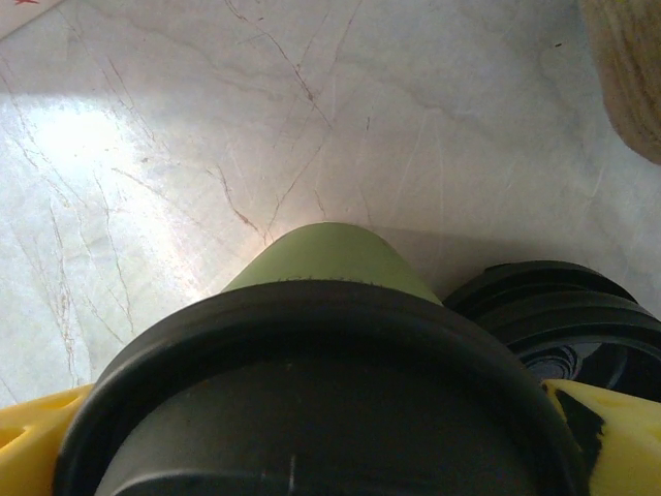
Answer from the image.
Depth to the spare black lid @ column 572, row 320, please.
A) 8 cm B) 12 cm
B)
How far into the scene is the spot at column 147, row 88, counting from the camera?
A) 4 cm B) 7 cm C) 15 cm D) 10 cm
C)
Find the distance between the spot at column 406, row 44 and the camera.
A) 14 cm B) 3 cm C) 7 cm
A)
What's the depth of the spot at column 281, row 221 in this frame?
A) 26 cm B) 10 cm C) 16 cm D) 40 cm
C)
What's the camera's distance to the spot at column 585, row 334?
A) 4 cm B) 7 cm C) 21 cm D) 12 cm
D)
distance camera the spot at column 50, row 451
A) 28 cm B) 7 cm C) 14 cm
B)
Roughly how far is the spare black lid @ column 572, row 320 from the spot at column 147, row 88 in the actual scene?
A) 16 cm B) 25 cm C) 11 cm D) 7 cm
A)
